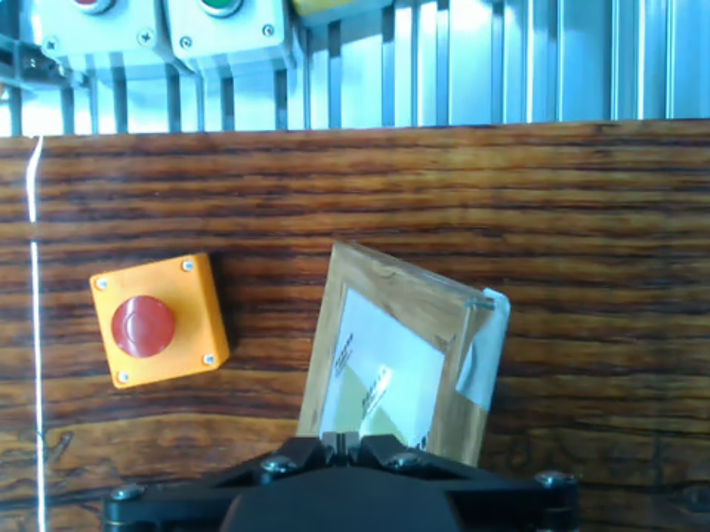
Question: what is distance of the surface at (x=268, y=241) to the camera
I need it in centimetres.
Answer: around 49.2cm

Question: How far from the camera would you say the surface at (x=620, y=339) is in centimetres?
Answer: around 48.8cm

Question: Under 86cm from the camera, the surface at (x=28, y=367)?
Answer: yes

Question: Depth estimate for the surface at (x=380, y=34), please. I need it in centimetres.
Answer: around 48.0cm

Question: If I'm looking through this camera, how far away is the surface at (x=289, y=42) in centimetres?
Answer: around 43.6cm

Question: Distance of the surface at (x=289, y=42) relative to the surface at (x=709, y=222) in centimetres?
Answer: around 32.1cm

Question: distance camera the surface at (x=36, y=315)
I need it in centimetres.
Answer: around 50.1cm

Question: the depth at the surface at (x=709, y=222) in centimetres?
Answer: around 48.0cm

